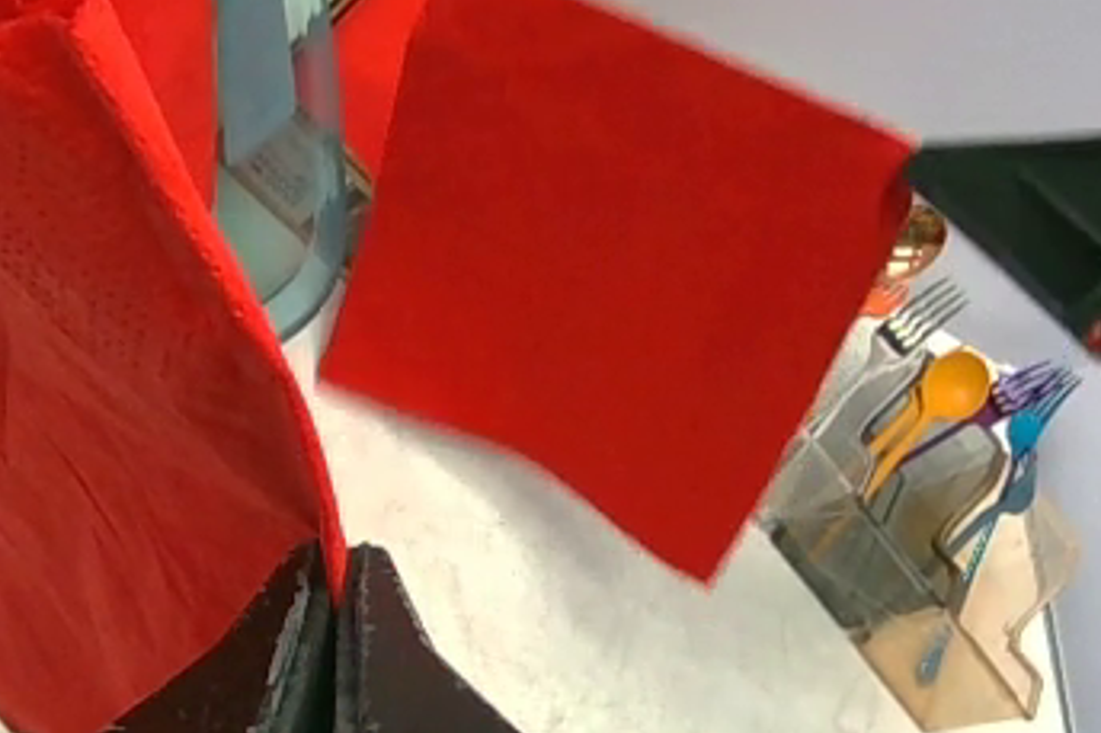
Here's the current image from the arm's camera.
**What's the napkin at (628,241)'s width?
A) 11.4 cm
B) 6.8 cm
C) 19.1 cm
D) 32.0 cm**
C

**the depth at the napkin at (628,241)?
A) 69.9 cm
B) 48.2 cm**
B

